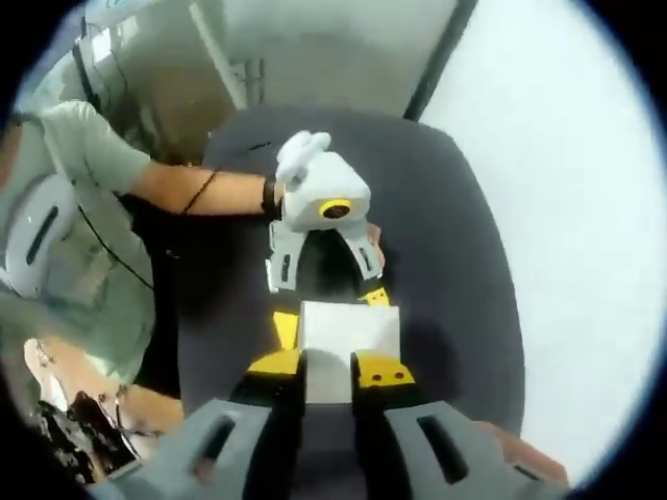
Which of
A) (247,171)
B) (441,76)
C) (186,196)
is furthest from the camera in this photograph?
(441,76)

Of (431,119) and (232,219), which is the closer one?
(232,219)

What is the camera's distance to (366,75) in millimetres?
614

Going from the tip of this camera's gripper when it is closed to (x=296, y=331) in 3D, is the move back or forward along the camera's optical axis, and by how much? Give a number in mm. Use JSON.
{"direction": "forward", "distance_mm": 55}

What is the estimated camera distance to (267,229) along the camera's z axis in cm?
34.4

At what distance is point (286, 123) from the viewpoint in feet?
1.51

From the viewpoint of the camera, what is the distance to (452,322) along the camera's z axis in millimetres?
331

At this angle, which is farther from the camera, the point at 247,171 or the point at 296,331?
the point at 247,171

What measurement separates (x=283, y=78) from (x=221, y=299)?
2.553 ft

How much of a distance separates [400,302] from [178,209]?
383 mm

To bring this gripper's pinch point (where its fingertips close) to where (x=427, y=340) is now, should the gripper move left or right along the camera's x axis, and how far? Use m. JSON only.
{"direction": "right", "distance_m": 0.145}

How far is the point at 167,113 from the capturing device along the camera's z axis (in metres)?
0.63

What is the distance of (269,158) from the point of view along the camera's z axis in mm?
405

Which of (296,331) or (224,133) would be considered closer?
(296,331)

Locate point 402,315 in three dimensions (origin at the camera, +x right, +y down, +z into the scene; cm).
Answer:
(11.2, 10.4, 32.4)

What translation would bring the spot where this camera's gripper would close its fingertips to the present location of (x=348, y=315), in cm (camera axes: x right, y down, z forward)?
(-0.1, -1.3, 0.8)

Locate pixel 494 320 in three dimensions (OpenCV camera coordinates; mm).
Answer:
(336, 147, 345)

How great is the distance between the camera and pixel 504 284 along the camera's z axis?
0.39 metres

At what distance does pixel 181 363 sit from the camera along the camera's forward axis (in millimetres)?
238

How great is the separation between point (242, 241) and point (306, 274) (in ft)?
0.38

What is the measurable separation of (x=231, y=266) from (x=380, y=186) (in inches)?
12.30

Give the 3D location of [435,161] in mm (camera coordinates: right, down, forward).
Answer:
(269, -227, 497)

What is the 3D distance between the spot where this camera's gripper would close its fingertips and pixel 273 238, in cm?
12.0

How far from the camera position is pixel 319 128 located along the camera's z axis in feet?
1.53

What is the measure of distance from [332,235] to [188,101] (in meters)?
0.93

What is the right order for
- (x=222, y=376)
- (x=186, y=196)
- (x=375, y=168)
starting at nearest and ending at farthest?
1. (x=222, y=376)
2. (x=186, y=196)
3. (x=375, y=168)

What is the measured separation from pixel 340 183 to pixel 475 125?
604mm
